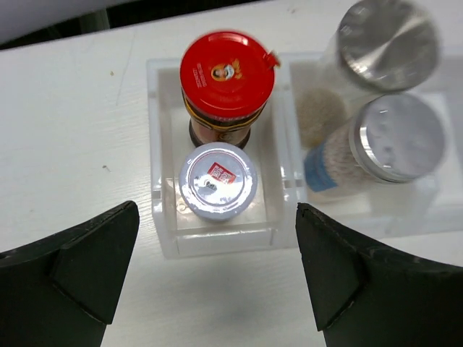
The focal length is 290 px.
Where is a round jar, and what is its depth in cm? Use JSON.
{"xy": [227, 74], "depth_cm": 19.4}
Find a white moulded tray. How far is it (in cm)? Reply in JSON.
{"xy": [425, 206], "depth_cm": 26.9}
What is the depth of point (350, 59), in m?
0.182
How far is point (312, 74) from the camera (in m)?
0.282
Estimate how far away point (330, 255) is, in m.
0.099
